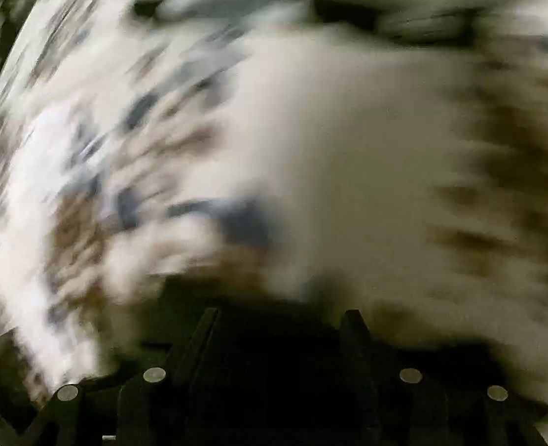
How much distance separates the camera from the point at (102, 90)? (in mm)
250 millimetres
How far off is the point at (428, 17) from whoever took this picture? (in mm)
124 millimetres
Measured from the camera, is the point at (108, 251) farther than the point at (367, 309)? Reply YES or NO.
YES
